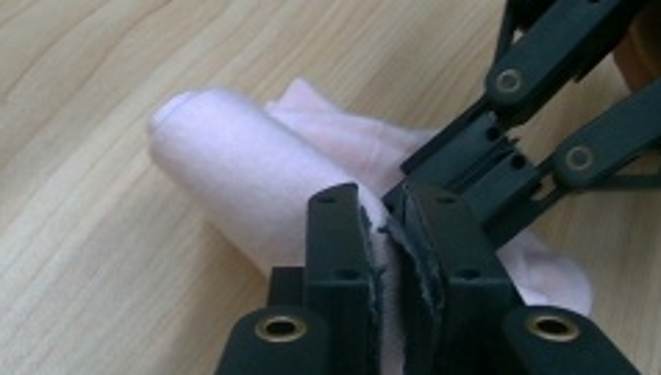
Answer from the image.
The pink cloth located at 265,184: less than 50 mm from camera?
No.

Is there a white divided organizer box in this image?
No.

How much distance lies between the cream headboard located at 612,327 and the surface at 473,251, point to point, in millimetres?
I can't see the cream headboard here.

